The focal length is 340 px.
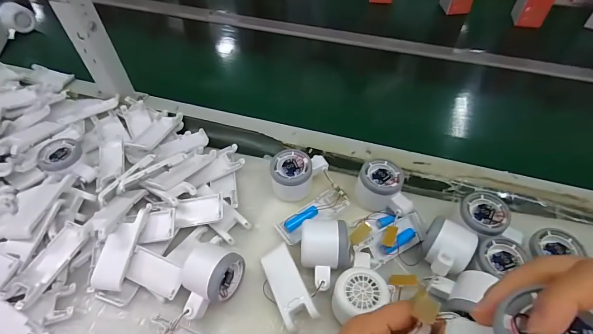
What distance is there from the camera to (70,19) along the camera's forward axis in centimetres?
52.0

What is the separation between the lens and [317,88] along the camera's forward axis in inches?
54.73

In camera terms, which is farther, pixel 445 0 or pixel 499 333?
pixel 445 0

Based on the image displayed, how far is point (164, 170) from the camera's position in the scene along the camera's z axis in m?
0.503

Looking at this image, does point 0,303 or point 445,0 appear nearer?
point 0,303

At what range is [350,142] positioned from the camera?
22.98 inches

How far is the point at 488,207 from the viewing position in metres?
0.434

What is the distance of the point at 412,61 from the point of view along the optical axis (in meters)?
1.194

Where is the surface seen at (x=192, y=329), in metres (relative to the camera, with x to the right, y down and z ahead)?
(-0.115, 0.180, 0.374)

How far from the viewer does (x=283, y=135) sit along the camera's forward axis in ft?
1.975

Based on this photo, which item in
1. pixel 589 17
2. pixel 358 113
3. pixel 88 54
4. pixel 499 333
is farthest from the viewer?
pixel 358 113

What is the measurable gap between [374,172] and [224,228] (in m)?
0.218

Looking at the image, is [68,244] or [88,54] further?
[88,54]

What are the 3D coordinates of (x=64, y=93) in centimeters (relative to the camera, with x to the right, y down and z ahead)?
(-43.0, -13.6, 63.3)

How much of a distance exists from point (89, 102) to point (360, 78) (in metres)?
0.959

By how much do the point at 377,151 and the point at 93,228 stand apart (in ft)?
1.402

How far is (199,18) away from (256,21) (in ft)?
0.486

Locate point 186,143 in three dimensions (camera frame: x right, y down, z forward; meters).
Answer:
(-0.181, -0.038, 0.561)

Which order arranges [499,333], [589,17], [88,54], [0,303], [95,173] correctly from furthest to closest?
1. [589,17]
2. [88,54]
3. [95,173]
4. [0,303]
5. [499,333]

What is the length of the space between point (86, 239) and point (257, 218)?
0.218m

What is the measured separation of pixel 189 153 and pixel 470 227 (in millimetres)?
403

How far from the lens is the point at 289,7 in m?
1.094

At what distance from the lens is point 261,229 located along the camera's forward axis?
1.522ft
